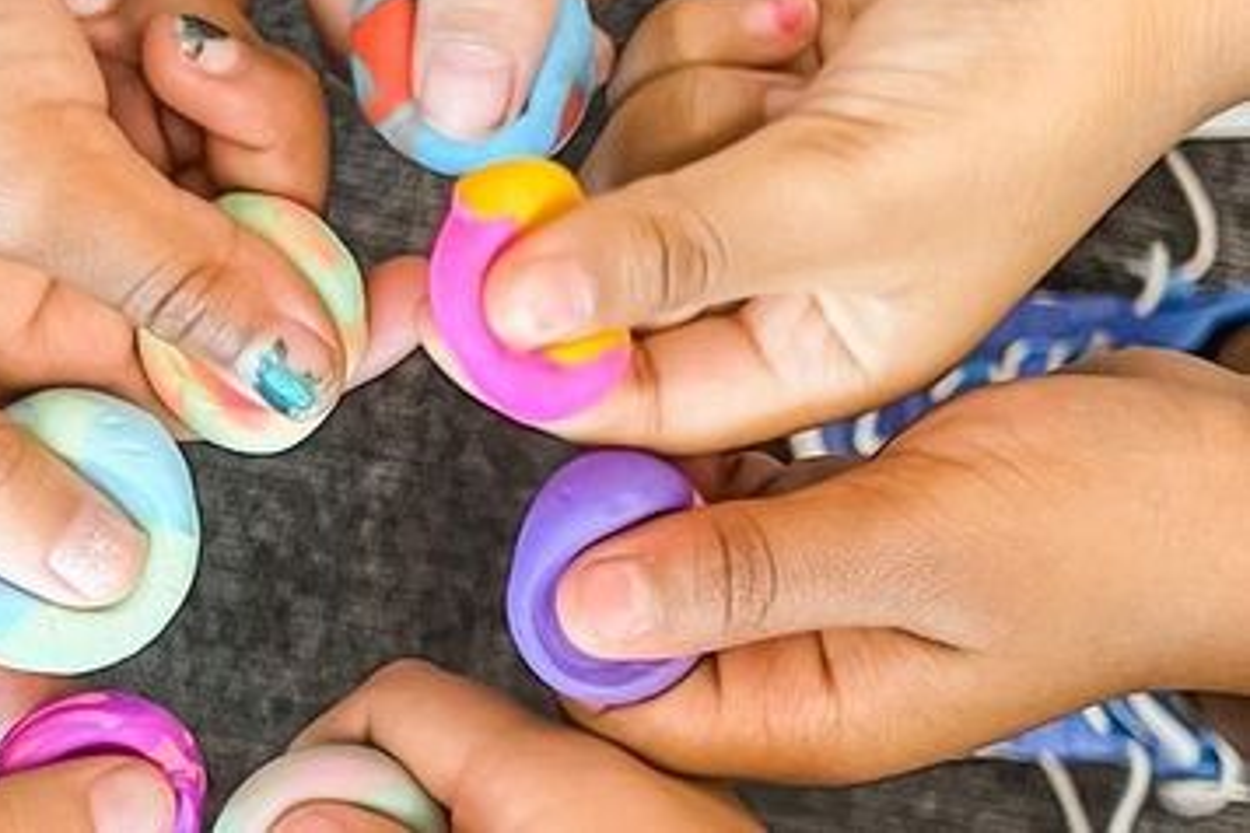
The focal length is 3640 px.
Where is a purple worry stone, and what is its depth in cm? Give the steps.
Location: (561, 544)
Opposite edges: (568, 698), (603, 453)
Span in pixels = √((603 − 568)² + (698 − 453)²) = 247 px
True span ≈ 3.7 cm
Depth = focal length × true span / span in pixels = 3640 × 3.7 / 247 = 54.5 cm
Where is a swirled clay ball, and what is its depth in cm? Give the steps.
Location: (138, 491)
Opposite edges: (26, 670), (148, 414)
Span in pixels = √((148 − 26)² + (670 − 414)²) = 284 px
True span ≈ 4.1 cm
Depth = focal length × true span / span in pixels = 3640 × 4.1 / 284 = 52.5 cm
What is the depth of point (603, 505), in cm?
53.8
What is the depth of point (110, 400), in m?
0.544
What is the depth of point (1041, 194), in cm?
54.8
